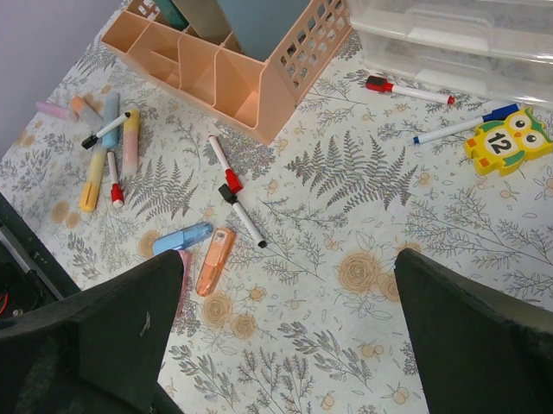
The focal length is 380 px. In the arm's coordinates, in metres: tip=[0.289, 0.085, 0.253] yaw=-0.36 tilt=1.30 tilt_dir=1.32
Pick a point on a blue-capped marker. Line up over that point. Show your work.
Blue-capped marker: pixel (496, 116)
Going straight down, the gripper lands at: (388, 324)
Gap right in the picture: about 0.133 m
Gap up in the picture: about 0.197 m
Picture right, in the arm's axes = (cos(yaw), sin(yaw)) = (cos(-0.36), sin(-0.36)) = (0.936, -0.352)
Picture up, in the arm's axes = (-sin(yaw), cos(yaw)) = (0.352, 0.936)
Move = gap right * picture right + gap up * picture up = 0.133 * (0.936, -0.352) + 0.197 * (0.352, 0.936) = (0.194, 0.138) m
New position = tip + move = (0.289, 0.085) + (0.194, 0.138) = (0.483, 0.223) m
Length of the move = sqrt(0.194^2 + 0.138^2) = 0.238 m
Lined up before moving (within 0.02 m)? 0.238 >= 0.02, so no
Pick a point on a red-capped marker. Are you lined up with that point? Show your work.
Red-capped marker: pixel (377, 84)
Going straight down, the gripper lands at: (388, 324)
Gap right in the picture: about 0.019 m (measured in the arm's xy plane; from this camera angle, the point appears left of the landing spot)
Gap up in the picture: about 0.275 m
Picture right, in the arm's axes = (cos(yaw), sin(yaw)) = (cos(-0.36), sin(-0.36)) = (0.936, -0.352)
Picture up, in the arm's axes = (-sin(yaw), cos(yaw)) = (0.352, 0.936)
Move = gap right * picture right + gap up * picture up = 0.019 * (0.936, -0.352) + 0.275 * (0.352, 0.936) = (0.115, 0.251) m
New position = tip + move = (0.289, 0.085) + (0.115, 0.251) = (0.404, 0.336) m
Length of the move = sqrt(0.115^2 + 0.251^2) = 0.276 m
Lined up (within 0.02 m)? 0.276 >= 0.02, so no
